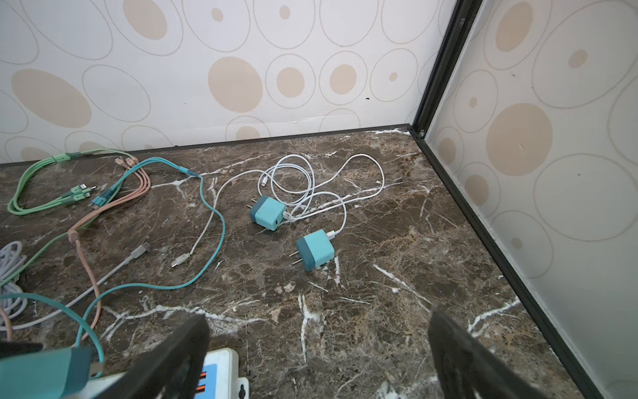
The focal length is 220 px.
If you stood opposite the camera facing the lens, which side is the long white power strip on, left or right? Right.
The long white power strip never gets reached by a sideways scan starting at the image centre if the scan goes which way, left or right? Right.
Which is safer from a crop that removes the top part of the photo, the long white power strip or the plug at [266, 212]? The long white power strip.
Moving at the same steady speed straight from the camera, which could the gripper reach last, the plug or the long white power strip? The plug.
